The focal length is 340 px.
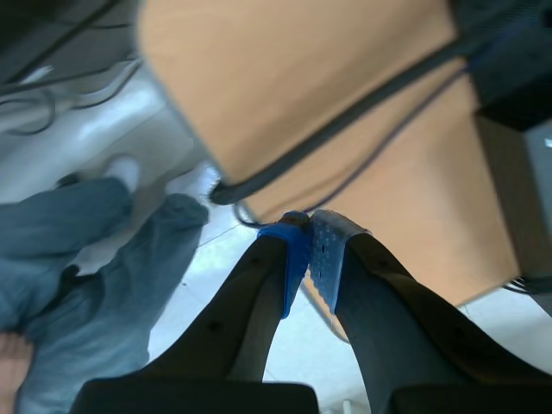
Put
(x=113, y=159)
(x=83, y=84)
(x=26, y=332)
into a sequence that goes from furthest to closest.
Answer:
(x=113, y=159)
(x=83, y=84)
(x=26, y=332)

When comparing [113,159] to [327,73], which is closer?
[327,73]

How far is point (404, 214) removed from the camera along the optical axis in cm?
35.6

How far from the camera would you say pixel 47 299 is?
738 millimetres

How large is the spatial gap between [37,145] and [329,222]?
122.1 cm

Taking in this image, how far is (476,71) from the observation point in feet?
0.937

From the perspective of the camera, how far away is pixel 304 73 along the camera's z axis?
0.292 m

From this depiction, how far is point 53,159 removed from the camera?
41.92 inches

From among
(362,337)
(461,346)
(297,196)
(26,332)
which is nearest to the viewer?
(461,346)

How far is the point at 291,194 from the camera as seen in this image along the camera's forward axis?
34.3cm

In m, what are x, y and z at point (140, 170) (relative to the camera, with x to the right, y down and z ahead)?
(-0.445, -0.139, 1.088)

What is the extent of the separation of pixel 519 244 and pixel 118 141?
1052mm

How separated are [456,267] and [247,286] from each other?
0.376m

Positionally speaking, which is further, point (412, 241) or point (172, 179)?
point (172, 179)

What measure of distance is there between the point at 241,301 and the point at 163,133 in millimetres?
1056

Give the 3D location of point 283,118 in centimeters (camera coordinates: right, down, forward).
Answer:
(0.4, -8.6, 30.9)

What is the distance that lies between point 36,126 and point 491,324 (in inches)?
69.68

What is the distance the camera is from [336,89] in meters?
0.298

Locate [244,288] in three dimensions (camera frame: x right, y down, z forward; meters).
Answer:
(-0.008, 0.018, 0.082)

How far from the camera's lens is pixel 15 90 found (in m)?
0.593

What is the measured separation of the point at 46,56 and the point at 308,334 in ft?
4.090

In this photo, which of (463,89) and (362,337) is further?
(463,89)

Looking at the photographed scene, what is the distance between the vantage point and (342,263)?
0.350 ft
